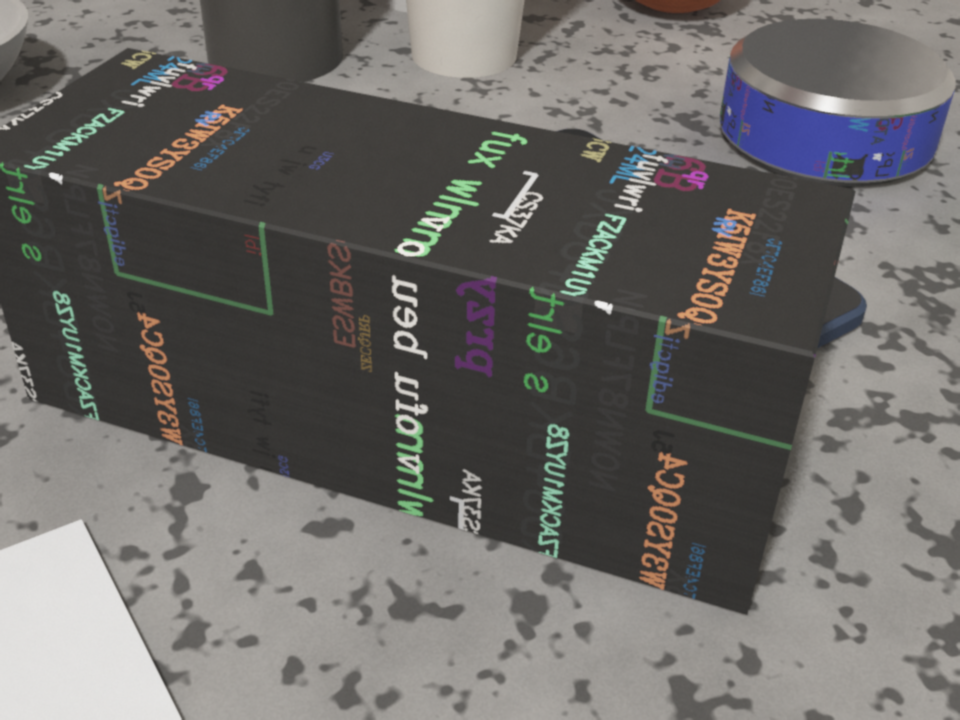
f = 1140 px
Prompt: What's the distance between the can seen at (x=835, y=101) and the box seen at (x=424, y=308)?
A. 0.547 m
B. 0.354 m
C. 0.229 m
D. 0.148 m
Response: C.

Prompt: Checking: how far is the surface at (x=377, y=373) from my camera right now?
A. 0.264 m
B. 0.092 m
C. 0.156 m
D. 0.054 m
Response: A.

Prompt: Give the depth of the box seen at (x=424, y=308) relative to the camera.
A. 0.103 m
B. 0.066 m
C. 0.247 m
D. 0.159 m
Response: C.

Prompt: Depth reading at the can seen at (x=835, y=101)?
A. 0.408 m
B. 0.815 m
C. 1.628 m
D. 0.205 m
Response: A.

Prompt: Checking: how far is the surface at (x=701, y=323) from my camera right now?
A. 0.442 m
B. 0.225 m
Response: B.

